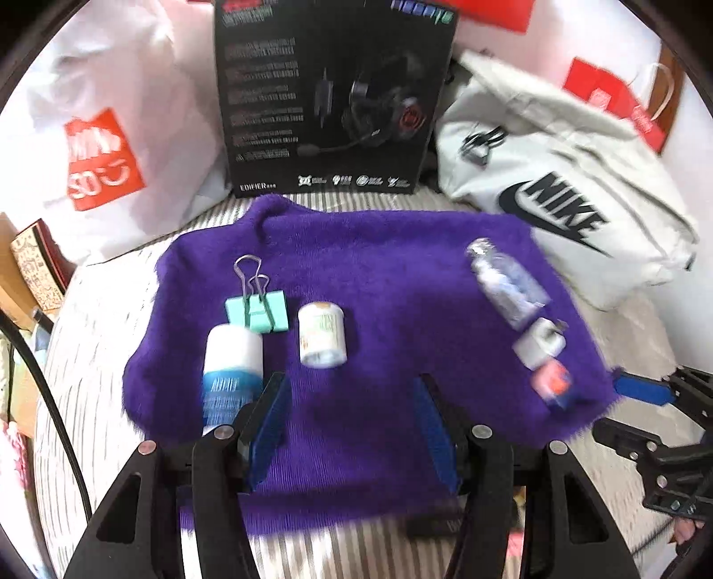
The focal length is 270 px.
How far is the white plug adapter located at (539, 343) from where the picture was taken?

The depth is 0.167 m.

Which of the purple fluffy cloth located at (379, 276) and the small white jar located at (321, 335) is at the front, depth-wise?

Looks like the small white jar.

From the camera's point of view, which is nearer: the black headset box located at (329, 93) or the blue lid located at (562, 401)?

The blue lid is the nearer one.

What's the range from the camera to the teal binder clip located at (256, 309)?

It's 0.176 m away.

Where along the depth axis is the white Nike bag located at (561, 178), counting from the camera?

Looks like 0.191 m.

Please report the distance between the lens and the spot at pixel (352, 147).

Roughly 0.241 m from the viewpoint.

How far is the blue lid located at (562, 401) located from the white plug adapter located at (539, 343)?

Estimated: 0.050 m.

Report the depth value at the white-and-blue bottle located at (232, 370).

Roughly 0.134 m.

